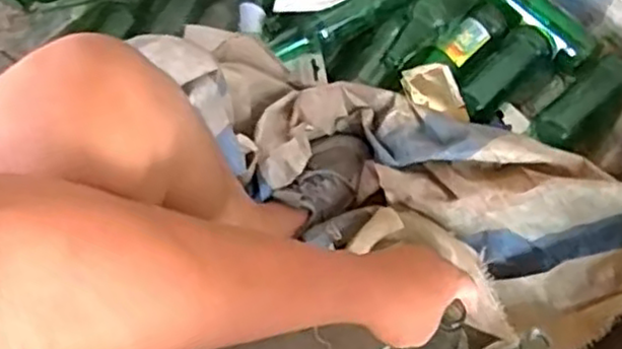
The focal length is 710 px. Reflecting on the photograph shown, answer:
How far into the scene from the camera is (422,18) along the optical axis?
3.192ft

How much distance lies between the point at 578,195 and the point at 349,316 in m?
0.441

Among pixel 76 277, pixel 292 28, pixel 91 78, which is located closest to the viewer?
pixel 76 277

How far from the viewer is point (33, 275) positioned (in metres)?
0.321

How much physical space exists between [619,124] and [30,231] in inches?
34.45

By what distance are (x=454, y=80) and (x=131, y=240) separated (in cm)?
70.1

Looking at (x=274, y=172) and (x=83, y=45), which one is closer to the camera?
(x=83, y=45)

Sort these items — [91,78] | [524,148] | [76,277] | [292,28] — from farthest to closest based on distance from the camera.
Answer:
[292,28] > [524,148] > [91,78] > [76,277]

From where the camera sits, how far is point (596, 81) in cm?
101.7

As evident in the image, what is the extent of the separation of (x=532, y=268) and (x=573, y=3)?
1.572ft

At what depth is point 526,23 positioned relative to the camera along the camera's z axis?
104.9 centimetres

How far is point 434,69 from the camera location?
985mm

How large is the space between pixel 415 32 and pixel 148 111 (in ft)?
1.994

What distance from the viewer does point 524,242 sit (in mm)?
883

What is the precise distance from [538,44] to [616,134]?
17.2 centimetres

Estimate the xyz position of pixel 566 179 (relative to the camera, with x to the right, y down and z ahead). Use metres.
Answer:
(0.305, 0.006, 0.827)

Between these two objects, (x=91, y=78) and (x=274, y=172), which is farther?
(x=274, y=172)

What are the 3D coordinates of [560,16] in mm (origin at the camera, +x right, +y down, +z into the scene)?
(386, -244, 1059)

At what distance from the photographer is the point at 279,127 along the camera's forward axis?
2.916ft

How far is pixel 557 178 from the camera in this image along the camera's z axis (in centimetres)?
82.8

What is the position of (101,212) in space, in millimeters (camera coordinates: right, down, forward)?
(-100, 18, 353)

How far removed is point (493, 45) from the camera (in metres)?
1.033
